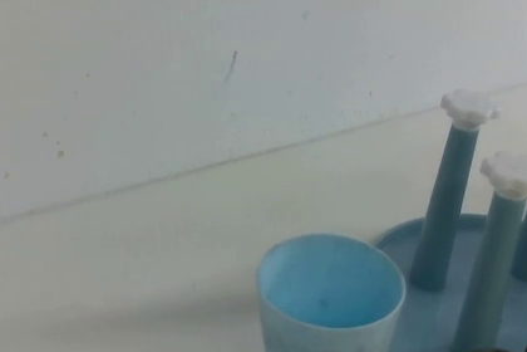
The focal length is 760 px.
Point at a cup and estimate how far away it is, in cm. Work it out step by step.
Pixel: (330, 289)
Endpoints: (260, 307), (387, 348)
Size in pixels = √((387 - 260)² + (348 - 307)²) = 133 px
Physical size ≈ 7.2 cm
Depth = focal length · physical size / size in pixels = 760 · 7.2 / 133 = 41.1 cm
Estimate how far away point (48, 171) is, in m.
0.588
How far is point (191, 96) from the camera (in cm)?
61.4
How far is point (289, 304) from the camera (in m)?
0.452
